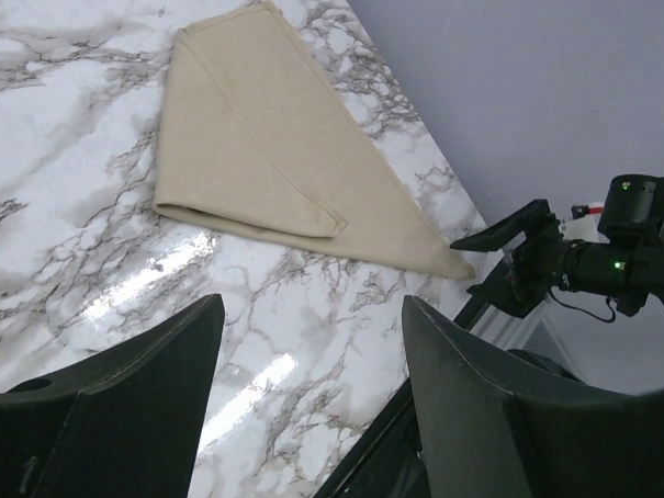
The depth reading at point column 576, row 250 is 45.9cm.
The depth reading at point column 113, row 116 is 42.2cm.
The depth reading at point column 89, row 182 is 39.3cm.
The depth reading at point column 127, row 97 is 43.6cm.
